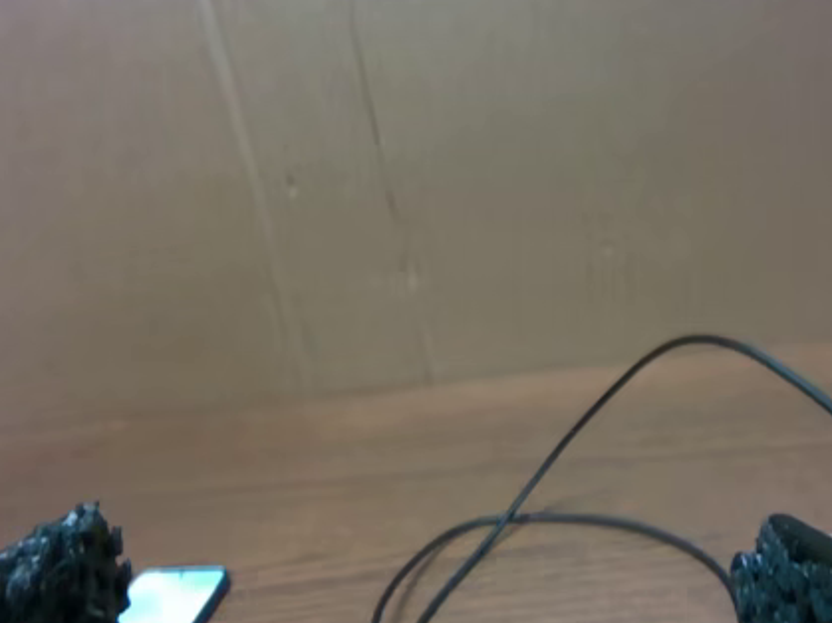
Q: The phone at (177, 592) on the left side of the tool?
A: yep
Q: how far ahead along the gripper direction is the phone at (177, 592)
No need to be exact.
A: 24 centimetres
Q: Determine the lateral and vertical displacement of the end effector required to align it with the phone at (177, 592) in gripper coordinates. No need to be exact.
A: 18 centimetres left; 28 centimetres down
